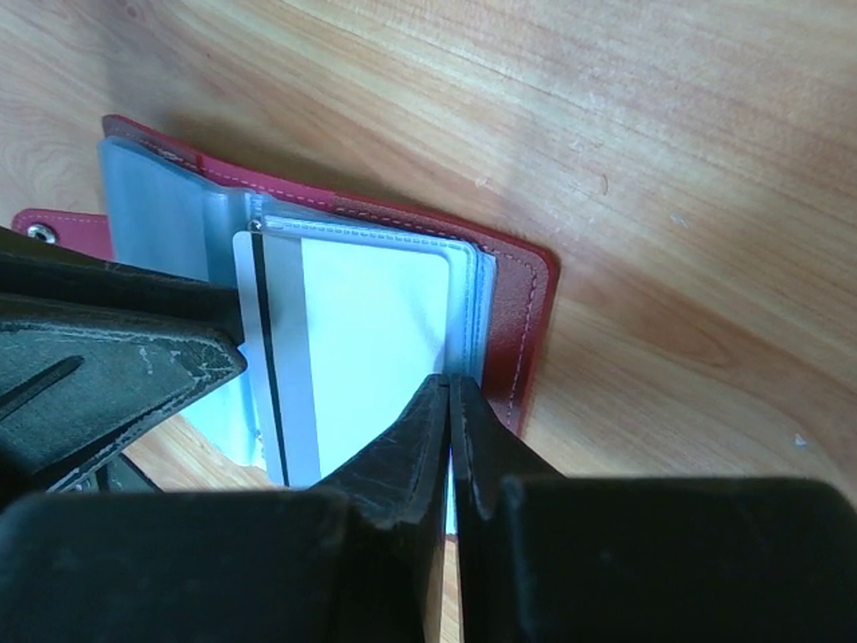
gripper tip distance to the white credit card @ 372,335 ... 2.0 centimetres
